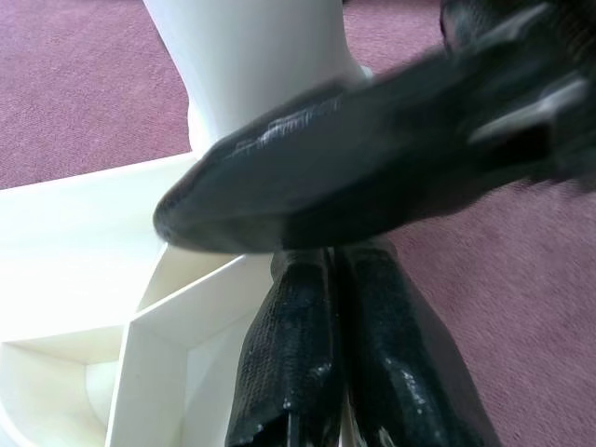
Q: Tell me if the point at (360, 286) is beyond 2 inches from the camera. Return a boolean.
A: True
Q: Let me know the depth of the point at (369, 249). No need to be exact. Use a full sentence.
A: Seen from the camera, the point at (369, 249) lies at a depth of 3 inches.
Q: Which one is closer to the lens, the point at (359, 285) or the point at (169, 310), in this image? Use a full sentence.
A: Of the point at (359, 285) and the point at (169, 310), the one in front from the camera's view is the point at (359, 285).
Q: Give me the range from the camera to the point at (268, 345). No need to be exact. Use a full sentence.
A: Relative to the camera, the point at (268, 345) sits at a depth of 2 inches.
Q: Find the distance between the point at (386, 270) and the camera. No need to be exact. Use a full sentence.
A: The point at (386, 270) has a depth from the camera of 3 inches.
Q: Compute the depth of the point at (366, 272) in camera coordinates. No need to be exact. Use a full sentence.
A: Relative to the camera, the point at (366, 272) sits at a depth of 3 inches.
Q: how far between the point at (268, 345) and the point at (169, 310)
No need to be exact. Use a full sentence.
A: The actual distance between the point at (268, 345) and the point at (169, 310) is close to 3 inches.
